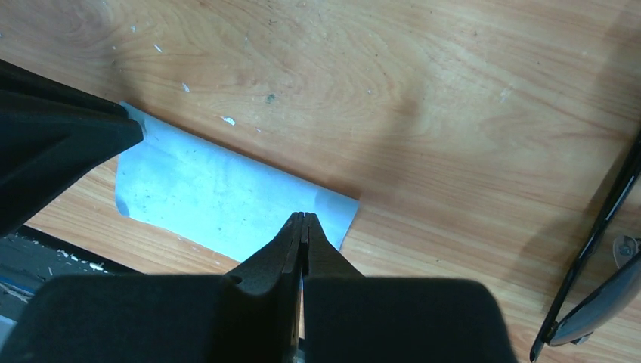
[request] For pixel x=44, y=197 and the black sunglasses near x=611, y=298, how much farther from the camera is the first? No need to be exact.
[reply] It's 2 cm farther away.
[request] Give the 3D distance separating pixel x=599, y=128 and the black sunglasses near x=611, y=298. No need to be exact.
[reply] 6 cm or so.
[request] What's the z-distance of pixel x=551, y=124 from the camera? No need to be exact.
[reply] The depth is 13 cm.
